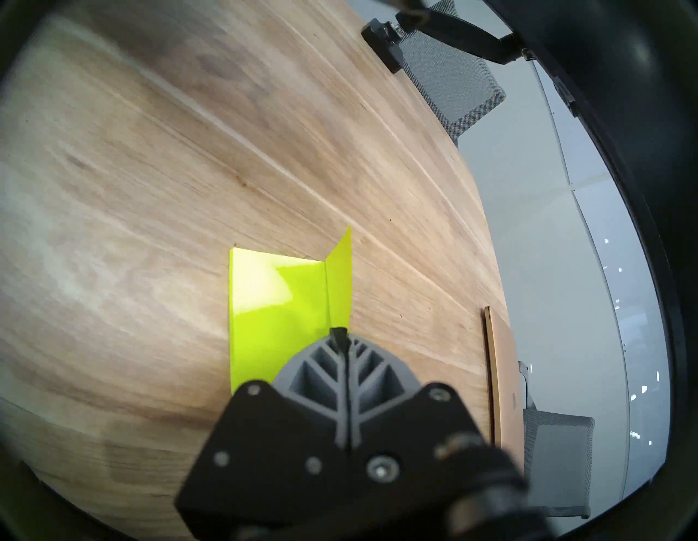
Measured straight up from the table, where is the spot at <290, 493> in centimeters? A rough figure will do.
approx. 8 cm
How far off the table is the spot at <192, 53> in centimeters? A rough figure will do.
approx. 0 cm
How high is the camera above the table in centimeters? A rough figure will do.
approx. 13 cm
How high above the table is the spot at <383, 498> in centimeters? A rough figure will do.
approx. 10 cm
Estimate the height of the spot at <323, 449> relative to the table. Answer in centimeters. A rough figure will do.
approx. 8 cm
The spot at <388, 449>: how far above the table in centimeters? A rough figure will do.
approx. 9 cm
